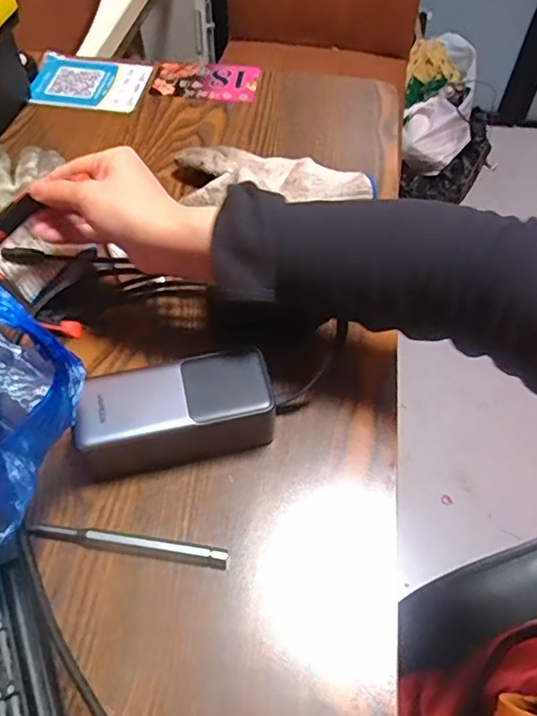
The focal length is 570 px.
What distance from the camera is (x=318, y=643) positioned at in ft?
3.317

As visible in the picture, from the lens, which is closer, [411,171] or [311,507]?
[311,507]

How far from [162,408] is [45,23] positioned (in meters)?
0.927

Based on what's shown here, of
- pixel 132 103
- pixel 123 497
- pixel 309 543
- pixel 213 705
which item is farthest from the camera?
pixel 309 543

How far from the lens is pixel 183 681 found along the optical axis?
323 millimetres

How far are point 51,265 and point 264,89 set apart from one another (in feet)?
1.107

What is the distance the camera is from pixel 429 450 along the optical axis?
44.39 inches

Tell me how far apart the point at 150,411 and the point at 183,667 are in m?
0.150

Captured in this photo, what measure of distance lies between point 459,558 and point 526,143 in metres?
1.161

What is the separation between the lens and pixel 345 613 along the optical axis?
3.333 ft

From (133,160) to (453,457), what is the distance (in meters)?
0.923

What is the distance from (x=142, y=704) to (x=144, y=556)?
8.0 cm

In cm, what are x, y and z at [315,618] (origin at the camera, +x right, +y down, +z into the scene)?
(8.6, 47.0, 102.4)

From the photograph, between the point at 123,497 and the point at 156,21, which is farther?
the point at 156,21

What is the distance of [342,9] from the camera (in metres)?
1.082

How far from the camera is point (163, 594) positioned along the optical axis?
0.348 metres

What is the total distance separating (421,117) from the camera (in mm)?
1397

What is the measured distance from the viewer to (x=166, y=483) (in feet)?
1.261

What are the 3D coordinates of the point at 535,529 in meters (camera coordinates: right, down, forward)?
(0.492, 0.316, 1.042)

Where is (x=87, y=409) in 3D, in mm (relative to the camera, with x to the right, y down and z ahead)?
(-115, 33, 359)

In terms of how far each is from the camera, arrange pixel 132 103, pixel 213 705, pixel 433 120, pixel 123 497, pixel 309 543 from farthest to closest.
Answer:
pixel 433 120 → pixel 309 543 → pixel 132 103 → pixel 123 497 → pixel 213 705

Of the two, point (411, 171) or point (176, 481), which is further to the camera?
point (411, 171)

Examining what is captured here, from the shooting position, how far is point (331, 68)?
3.619ft
